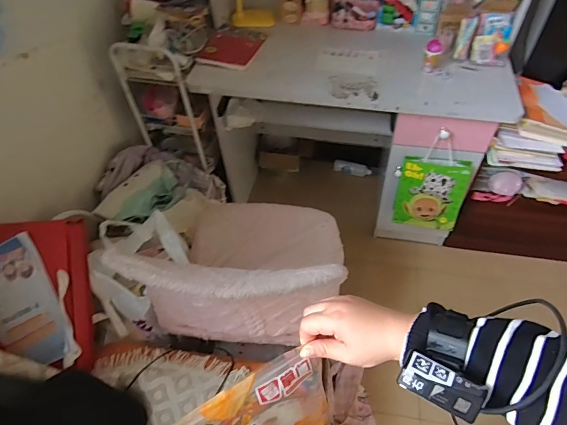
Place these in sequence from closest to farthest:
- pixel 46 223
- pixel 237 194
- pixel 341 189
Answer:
pixel 46 223
pixel 237 194
pixel 341 189

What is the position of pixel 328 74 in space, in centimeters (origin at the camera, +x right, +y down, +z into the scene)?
(14.2, -42.3, 121.7)

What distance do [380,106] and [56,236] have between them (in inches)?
35.23

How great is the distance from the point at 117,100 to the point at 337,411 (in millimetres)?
1309

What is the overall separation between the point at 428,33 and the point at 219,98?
73.2 cm

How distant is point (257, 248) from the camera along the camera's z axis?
108.7 cm

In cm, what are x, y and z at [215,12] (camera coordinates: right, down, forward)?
(-22.1, -66.2, 135.7)

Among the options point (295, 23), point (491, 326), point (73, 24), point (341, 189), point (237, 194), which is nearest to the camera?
point (491, 326)

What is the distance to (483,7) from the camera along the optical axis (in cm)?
119.2

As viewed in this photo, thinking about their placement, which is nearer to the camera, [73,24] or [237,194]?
[73,24]

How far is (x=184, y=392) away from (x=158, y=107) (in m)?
0.928

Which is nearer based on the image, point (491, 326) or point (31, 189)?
point (491, 326)

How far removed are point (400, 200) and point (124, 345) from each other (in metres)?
0.969

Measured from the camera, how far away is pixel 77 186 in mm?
1292

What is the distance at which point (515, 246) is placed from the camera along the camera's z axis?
4.992ft

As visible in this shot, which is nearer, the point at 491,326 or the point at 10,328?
the point at 491,326

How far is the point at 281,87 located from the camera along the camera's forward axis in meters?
1.205

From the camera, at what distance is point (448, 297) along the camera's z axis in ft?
4.987

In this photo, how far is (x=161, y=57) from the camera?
1.220 meters

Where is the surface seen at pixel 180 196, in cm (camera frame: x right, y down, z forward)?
(-35.6, -5.1, 139.8)

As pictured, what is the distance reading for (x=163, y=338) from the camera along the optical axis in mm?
1065

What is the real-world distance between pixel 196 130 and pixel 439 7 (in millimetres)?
895
